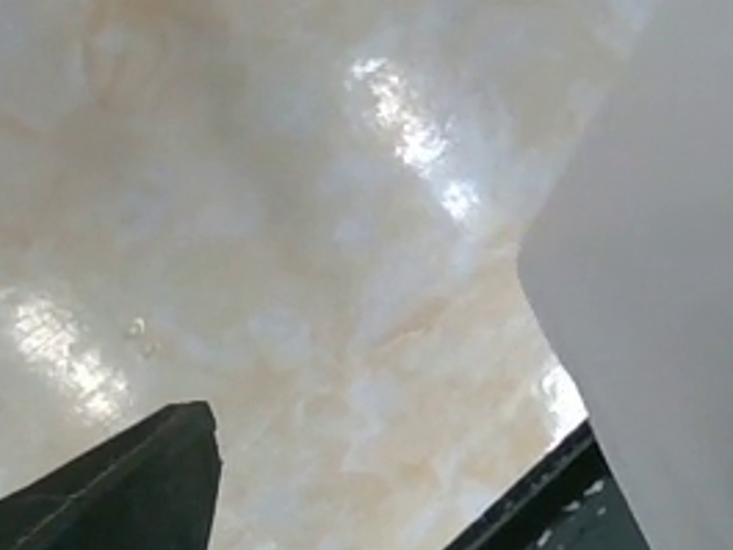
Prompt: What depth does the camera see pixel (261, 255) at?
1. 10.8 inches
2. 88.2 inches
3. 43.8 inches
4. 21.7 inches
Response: 1

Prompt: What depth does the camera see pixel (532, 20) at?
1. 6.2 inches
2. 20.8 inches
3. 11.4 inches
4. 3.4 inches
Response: 3

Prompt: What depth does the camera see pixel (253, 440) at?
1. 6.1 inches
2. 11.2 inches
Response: 2

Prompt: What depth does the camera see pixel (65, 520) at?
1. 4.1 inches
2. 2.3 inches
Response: 1

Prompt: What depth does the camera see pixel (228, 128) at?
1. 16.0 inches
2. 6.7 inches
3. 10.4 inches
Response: 3

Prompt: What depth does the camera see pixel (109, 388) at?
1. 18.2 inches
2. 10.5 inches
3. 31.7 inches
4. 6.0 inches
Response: 2

